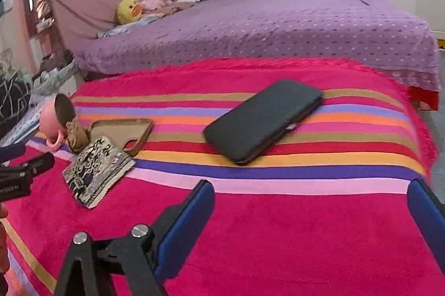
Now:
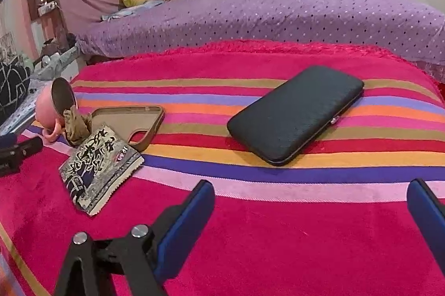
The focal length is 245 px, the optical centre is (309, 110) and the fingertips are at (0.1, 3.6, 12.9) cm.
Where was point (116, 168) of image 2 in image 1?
[112, 169]
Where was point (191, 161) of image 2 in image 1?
[174, 163]
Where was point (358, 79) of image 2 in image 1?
[319, 89]
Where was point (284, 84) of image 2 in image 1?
[253, 96]
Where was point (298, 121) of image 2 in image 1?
[261, 129]
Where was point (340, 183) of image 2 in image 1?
[291, 179]
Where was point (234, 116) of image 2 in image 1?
[209, 125]
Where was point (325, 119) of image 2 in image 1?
[284, 126]
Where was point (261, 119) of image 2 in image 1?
[231, 127]
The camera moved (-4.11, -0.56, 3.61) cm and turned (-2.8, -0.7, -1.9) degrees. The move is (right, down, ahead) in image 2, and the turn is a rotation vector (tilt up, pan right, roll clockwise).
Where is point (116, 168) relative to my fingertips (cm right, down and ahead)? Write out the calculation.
Same point in image 1: (112, 169)
Lens distortion: too large to triangulate
Depth by eye ≈ 18.4 cm
Right of the camera ≈ -19.4 cm
Down from the camera ≈ 5.9 cm
Offset = (right, down, depth) − fingertips = (-19.4, 5.9, 18.4) − (0.1, 3.6, 12.9) = (-19.5, 2.3, 5.5) cm
Between the fingers? no
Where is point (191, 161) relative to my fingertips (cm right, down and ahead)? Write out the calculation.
Same point in image 1: (174, 163)
Lens distortion: too large to triangulate
Depth by eye ≈ 21.1 cm
Right of the camera ≈ -11.3 cm
Down from the camera ≈ 4.9 cm
Offset = (right, down, depth) − fingertips = (-11.3, 4.9, 21.1) − (0.1, 3.6, 12.9) = (-11.4, 1.3, 8.2) cm
Between the fingers? no
